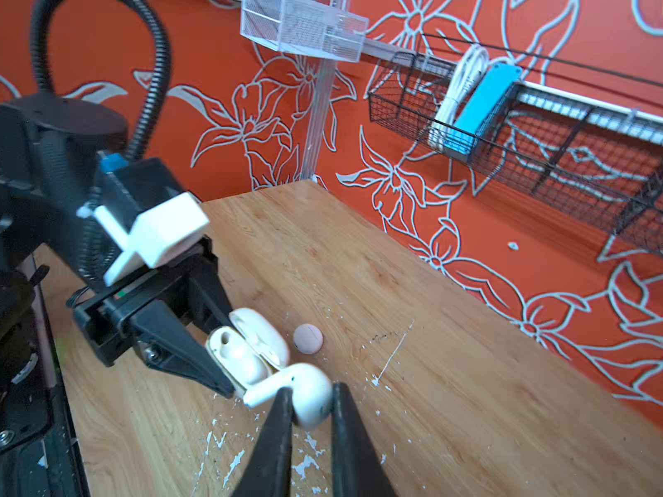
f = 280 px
(1) Between the spot at pixel (409,252) and the spot at pixel (121,404), which is at greater depth? Use a full sentence.
Solution: Of the two, the spot at pixel (409,252) and the spot at pixel (121,404), the farther is the spot at pixel (409,252).
(2) How far into the scene is the spot at pixel (523,421), counting from the camera? Use a full sentence.
Solution: The camera is separated from the spot at pixel (523,421) by 18.6in.
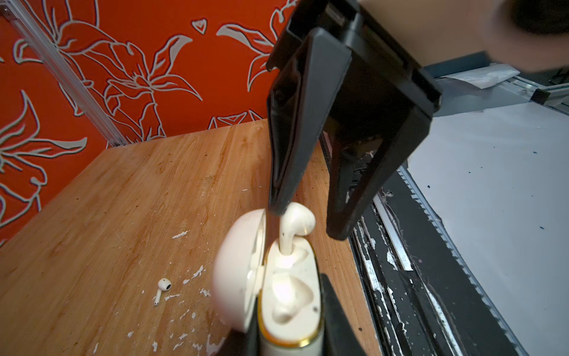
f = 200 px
(3) Between the spot at pixel (121,237) and the spot at pixel (169,38), which is at greater depth? Use a full sentence.
Solution: Of the two, the spot at pixel (121,237) and the spot at pixel (169,38), the farther is the spot at pixel (169,38).
(4) How far into the scene is the spot at pixel (144,225), counting from the camera? Use a full sentence.
Solution: The camera is separated from the spot at pixel (144,225) by 15.6in.
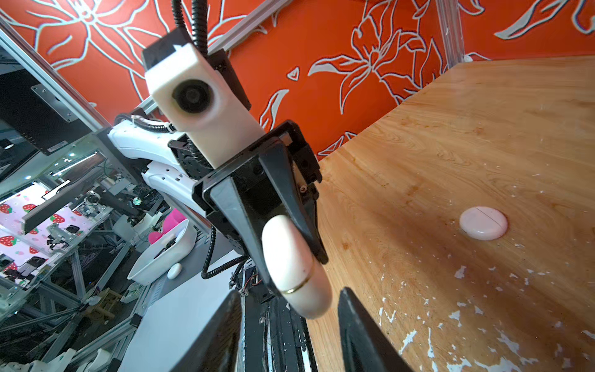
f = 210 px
(5) Between the spot at pixel (402,260) and the spot at pixel (276,33), which is at greater depth? Use a full sentence.
Solution: Of the two, the spot at pixel (402,260) and the spot at pixel (276,33), the farther is the spot at pixel (276,33).
(6) How far into the scene is the spot at pixel (407,311), counting from the camera? Use a full sentence.
Solution: The camera is separated from the spot at pixel (407,311) by 11.0in.
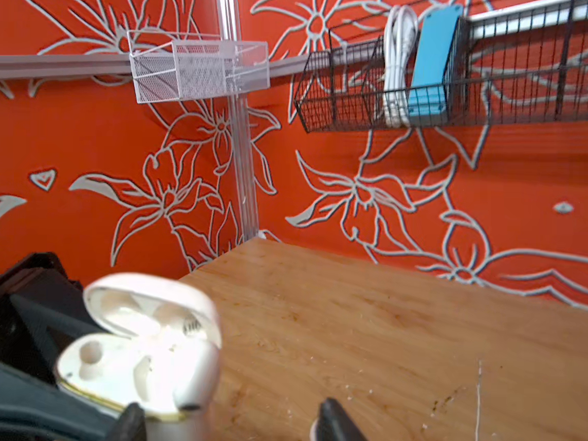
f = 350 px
(7) Between the spot at pixel (93,35) and the spot at pixel (409,161), which is at greater depth? Use a full sentence.
Solution: Of the two, the spot at pixel (93,35) and the spot at pixel (409,161), the farther is the spot at pixel (409,161).
(8) How far into the scene is the spot at pixel (468,239), counting from the camera? Use a full sentence.
Solution: The camera is separated from the spot at pixel (468,239) by 27.3in.
